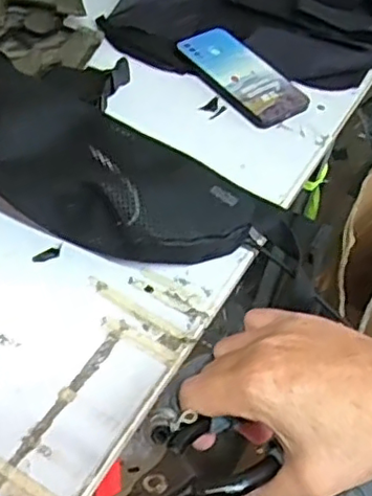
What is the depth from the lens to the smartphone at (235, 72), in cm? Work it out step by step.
Edge pixels: (192, 36), (290, 118)
Actual span parallel to the image plane ≈ 15.1 cm
Apparent span = √((290 - 192)² + (118 - 36)²) = 128 px
Focal length ≈ 650 px
Depth = focal length × actual span / apparent span = 650 × 15.1 / 128 = 76.7 cm
